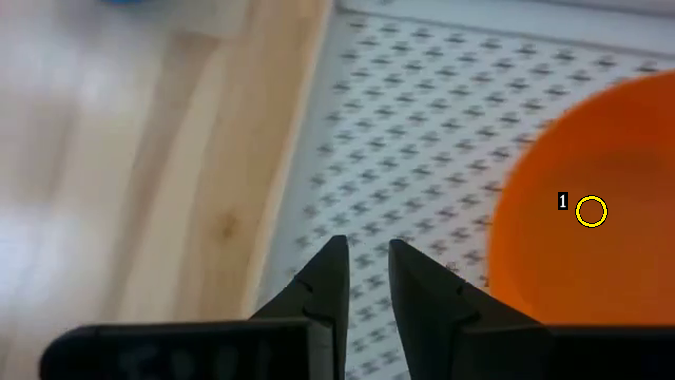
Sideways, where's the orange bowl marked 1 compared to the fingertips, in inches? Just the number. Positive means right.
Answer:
3.9
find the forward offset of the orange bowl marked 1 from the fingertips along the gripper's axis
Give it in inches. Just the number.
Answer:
1.6
